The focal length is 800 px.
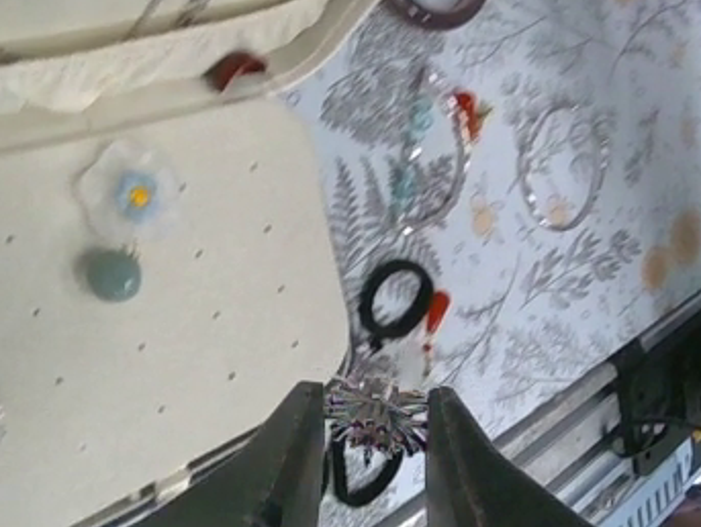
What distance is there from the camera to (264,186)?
0.25 meters

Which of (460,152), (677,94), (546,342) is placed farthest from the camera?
(677,94)

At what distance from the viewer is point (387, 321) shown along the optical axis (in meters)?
0.34

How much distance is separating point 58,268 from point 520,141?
9.55 inches

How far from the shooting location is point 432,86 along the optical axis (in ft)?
1.11

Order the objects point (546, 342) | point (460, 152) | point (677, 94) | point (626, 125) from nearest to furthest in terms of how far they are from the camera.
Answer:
point (460, 152) < point (546, 342) < point (626, 125) < point (677, 94)

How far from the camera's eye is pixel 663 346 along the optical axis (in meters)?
0.48

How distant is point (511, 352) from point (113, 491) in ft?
0.73

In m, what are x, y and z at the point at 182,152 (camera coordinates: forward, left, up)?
(0.233, 0.048, 0.032)

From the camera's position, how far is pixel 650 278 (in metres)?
0.47

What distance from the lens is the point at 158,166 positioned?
227mm

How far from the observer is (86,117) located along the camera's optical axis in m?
0.22

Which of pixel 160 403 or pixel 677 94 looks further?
pixel 677 94

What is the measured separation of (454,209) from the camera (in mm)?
362

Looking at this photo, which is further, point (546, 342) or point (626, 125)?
point (626, 125)

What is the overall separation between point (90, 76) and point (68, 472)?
0.11 m

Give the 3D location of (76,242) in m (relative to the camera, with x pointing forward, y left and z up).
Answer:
(0.217, 0.073, 0.006)

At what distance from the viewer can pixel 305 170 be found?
0.861 ft

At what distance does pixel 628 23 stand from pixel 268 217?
0.28m

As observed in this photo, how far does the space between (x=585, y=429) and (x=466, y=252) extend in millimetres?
147

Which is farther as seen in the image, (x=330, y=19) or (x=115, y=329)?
(x=330, y=19)

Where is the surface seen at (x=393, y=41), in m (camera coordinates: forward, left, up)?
(0.331, -0.018, 0.091)
